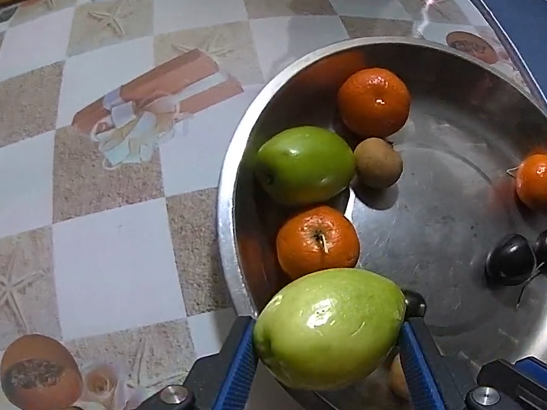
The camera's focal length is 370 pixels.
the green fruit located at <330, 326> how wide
It measures about 4.8 centimeters.

